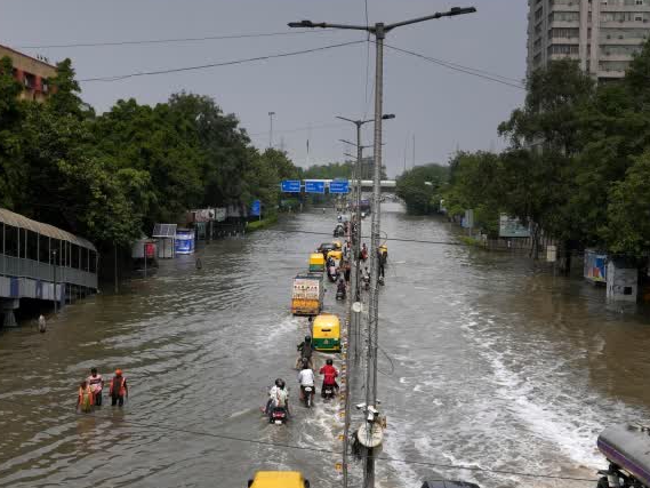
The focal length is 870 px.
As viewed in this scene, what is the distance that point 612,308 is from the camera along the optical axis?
4865cm

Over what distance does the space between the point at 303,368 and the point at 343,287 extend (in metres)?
20.6

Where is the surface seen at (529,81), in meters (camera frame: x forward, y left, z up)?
(72.16, -16.62, 13.27)

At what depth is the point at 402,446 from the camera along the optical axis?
2208cm

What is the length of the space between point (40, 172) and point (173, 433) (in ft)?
96.2

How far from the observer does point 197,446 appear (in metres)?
21.2

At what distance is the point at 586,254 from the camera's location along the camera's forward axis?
60622mm

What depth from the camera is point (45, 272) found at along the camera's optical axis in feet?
134

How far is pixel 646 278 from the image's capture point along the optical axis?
52938mm

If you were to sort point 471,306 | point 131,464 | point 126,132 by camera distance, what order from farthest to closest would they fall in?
point 126,132
point 471,306
point 131,464

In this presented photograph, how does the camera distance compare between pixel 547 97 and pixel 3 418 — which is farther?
pixel 547 97

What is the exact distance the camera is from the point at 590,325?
4272 cm

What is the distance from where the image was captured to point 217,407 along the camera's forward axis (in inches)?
981

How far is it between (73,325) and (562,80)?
46.2 m

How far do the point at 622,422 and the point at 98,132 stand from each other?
167 ft

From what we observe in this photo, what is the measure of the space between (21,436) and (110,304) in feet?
80.2

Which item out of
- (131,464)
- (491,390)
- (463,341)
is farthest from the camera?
(463,341)

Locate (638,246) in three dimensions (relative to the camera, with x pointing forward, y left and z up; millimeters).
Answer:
(45816, -16036, -112)

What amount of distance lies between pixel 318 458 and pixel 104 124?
53699 mm

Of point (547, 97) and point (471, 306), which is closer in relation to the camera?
point (471, 306)

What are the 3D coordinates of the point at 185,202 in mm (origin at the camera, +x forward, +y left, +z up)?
(75469, 12281, 3615)

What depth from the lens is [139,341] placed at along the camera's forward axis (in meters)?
35.1

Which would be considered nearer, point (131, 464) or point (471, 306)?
point (131, 464)
